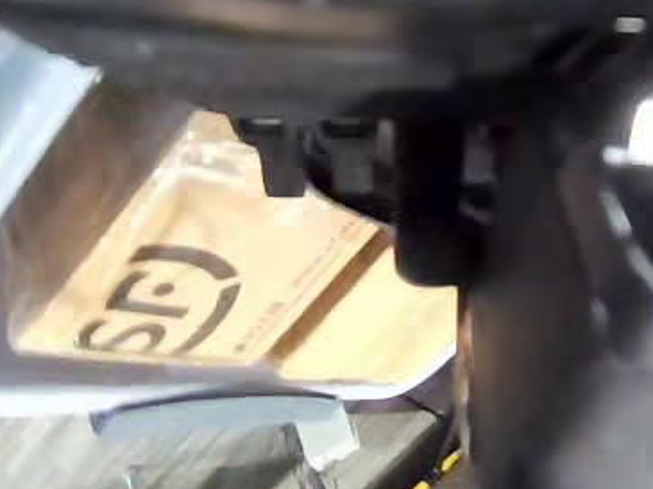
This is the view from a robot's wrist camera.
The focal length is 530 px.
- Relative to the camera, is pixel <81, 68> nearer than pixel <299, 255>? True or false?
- true
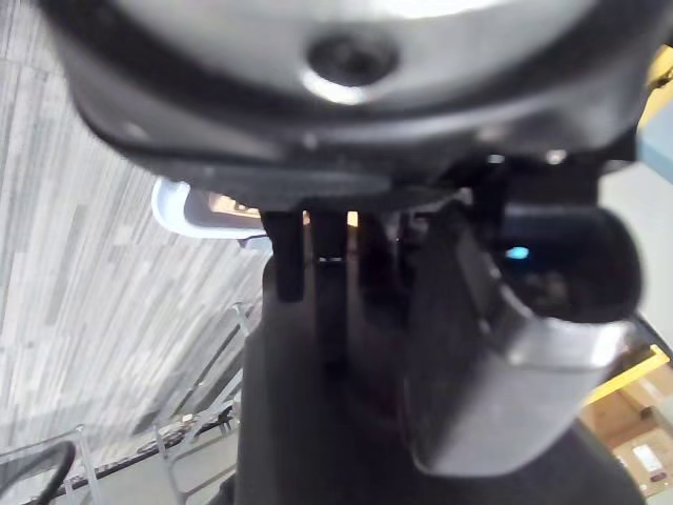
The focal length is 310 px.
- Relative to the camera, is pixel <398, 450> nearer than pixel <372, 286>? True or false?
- true
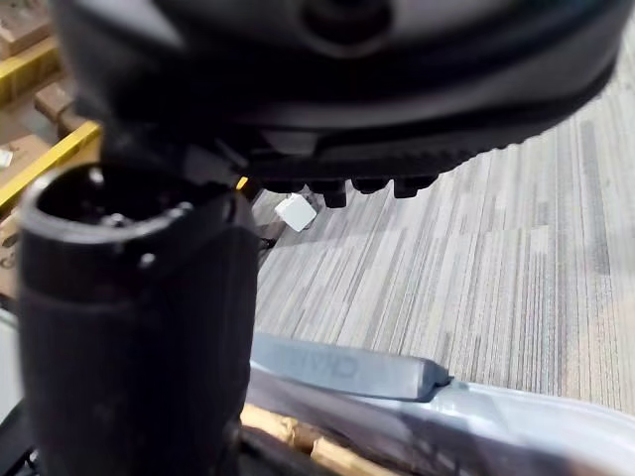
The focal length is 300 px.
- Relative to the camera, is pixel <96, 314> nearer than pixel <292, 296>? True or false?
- true
